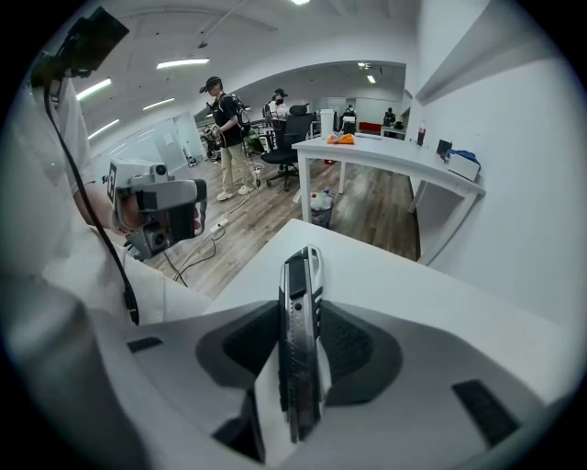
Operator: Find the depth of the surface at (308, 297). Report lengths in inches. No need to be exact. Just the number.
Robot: 4
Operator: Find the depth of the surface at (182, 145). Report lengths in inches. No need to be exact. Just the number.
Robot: 156
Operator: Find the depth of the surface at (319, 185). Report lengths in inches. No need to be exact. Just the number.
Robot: 76
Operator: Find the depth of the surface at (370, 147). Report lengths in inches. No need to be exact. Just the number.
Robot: 24
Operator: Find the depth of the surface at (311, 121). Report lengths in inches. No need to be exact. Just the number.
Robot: 61
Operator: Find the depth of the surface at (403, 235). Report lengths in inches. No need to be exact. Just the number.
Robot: 44
